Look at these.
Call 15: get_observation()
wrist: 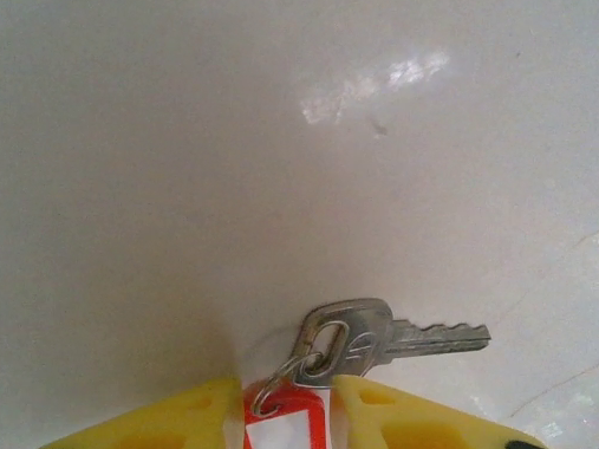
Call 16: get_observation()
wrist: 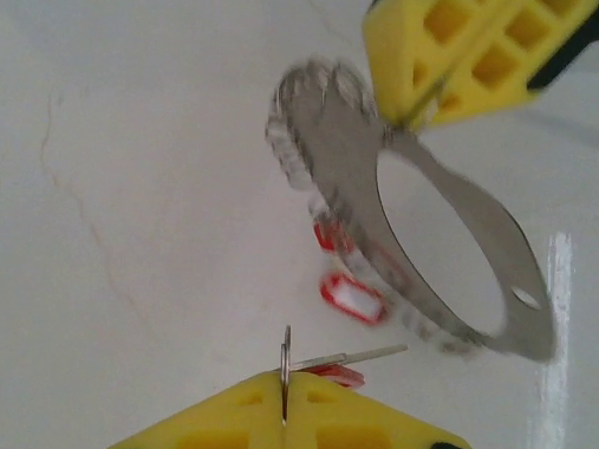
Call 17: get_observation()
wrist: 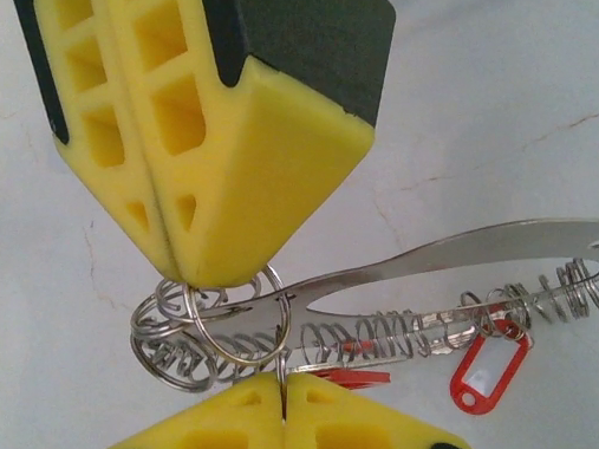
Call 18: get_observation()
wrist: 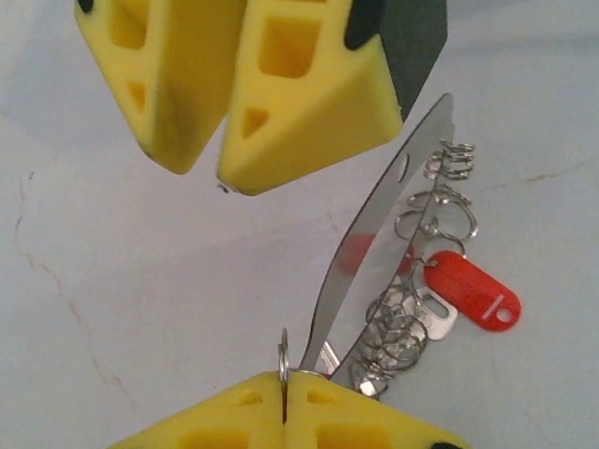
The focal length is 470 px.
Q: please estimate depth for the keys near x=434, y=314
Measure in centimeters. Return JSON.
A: {"estimate_cm": 23.2}
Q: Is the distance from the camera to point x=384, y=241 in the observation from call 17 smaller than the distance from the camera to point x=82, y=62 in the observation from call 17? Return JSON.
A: {"estimate": false}
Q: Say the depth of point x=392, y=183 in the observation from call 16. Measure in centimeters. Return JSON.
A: {"estimate_cm": 34.0}
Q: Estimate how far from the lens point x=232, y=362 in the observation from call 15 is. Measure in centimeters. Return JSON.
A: {"estimate_cm": 9.2}
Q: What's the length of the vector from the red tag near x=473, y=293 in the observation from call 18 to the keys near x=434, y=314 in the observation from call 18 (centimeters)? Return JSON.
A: {"estimate_cm": 2.1}
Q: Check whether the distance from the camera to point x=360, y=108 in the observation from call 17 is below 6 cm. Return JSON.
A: {"estimate": false}
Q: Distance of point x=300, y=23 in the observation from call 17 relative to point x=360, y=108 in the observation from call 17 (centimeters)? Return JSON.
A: {"estimate_cm": 1.9}
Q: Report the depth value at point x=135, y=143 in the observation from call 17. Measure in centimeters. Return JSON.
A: {"estimate_cm": 7.4}
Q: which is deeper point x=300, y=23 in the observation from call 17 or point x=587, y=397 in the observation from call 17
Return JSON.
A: {"estimate": "point x=587, y=397 in the observation from call 17"}
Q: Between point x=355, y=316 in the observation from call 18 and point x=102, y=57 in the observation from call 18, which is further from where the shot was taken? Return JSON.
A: {"estimate": "point x=355, y=316 in the observation from call 18"}
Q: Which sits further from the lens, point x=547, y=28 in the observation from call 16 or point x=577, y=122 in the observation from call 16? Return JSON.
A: {"estimate": "point x=577, y=122 in the observation from call 16"}
